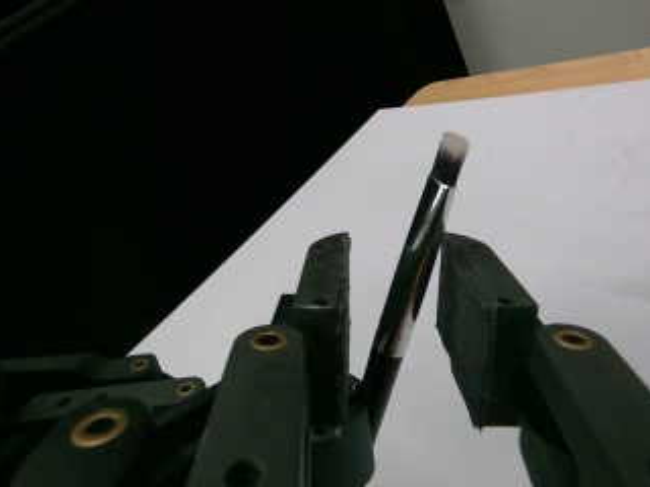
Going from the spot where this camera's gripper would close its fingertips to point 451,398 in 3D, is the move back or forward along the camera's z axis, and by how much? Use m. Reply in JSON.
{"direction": "forward", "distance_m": 0.127}

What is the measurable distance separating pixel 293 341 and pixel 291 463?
23mm

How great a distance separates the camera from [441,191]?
0.269 feet

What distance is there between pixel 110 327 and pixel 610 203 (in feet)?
3.728

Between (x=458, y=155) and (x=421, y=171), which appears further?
(x=421, y=171)

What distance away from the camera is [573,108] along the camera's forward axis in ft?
1.214

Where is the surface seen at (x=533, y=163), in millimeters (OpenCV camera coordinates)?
(169, -65, 346)

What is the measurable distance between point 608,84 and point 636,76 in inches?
1.80

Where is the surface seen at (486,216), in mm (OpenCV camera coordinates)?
(125, -21, 333)

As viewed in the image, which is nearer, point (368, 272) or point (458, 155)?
point (458, 155)

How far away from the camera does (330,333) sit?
0.074 meters

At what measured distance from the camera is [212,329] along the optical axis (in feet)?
1.407

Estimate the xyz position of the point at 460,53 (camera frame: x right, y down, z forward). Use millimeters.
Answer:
(448, -631, 1429)

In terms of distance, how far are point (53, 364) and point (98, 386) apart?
0.048 feet

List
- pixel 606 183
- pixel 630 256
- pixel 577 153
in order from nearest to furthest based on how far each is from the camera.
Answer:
pixel 630 256, pixel 606 183, pixel 577 153

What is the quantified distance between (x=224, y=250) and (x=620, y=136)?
1.117 m

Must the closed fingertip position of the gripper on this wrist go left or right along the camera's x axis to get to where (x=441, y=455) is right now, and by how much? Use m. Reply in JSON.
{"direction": "right", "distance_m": 0.042}

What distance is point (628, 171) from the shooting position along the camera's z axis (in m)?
0.284

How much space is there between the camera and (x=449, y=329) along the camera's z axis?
92 millimetres

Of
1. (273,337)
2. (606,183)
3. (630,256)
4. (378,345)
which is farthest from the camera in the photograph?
(606,183)

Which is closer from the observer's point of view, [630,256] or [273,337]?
[273,337]

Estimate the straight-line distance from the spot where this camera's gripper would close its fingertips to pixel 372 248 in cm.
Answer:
27.3

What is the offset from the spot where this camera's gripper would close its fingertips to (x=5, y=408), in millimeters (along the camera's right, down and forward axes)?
(-102, 37, 11)

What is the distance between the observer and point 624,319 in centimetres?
21.6

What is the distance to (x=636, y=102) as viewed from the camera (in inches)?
12.96

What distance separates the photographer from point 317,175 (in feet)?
1.858

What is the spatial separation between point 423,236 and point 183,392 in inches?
3.28
